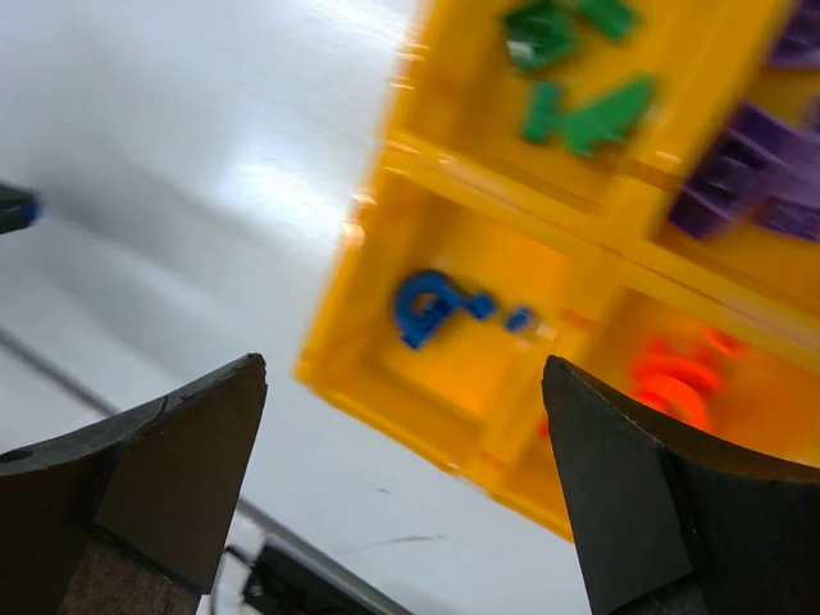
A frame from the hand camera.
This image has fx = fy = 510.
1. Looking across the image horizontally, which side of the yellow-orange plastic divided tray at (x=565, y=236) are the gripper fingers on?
left
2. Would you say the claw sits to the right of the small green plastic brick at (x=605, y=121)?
no
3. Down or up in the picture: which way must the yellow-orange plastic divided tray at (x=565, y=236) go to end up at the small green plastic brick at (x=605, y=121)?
up
